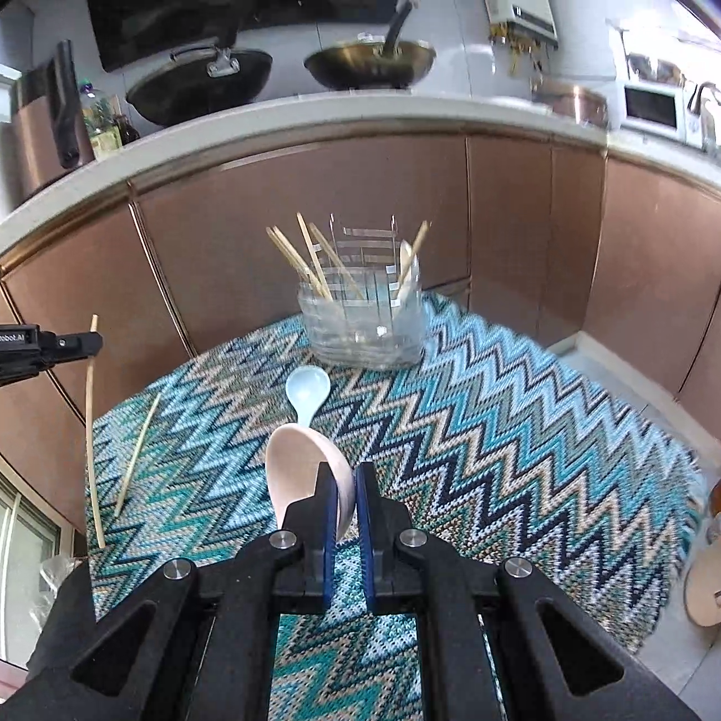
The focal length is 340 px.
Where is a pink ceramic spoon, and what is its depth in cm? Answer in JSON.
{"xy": [294, 460], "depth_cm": 13.0}
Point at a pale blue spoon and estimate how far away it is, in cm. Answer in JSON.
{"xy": [306, 391], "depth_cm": 37.6}
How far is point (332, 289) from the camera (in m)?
0.367
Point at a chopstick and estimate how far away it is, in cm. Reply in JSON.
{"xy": [90, 421], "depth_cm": 22.5}
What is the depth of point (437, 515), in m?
0.255
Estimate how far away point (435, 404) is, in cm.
35.4
